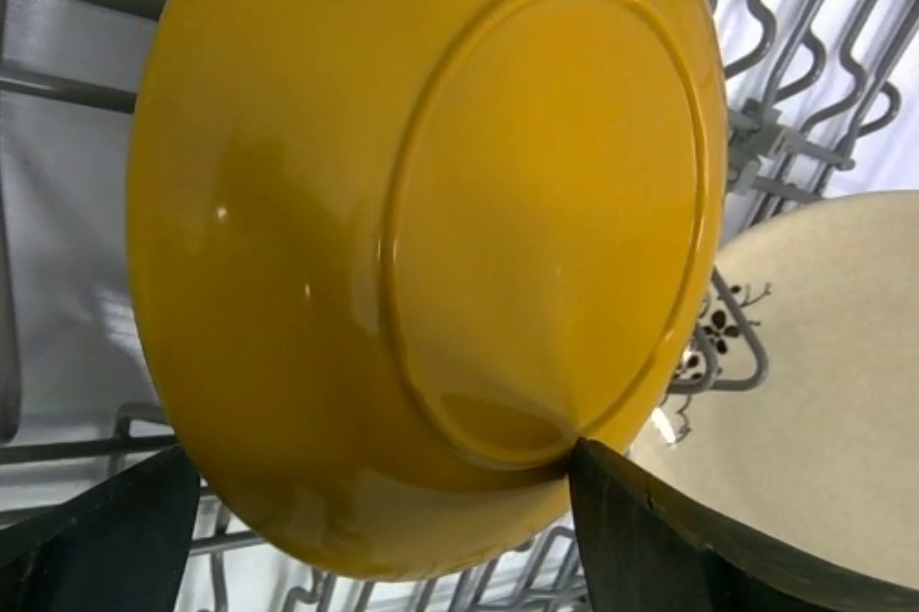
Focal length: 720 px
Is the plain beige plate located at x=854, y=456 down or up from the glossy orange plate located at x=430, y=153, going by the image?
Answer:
Down.
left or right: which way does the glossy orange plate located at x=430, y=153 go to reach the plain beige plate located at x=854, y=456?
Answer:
Right.
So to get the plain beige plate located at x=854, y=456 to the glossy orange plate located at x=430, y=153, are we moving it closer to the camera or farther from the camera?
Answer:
Closer.
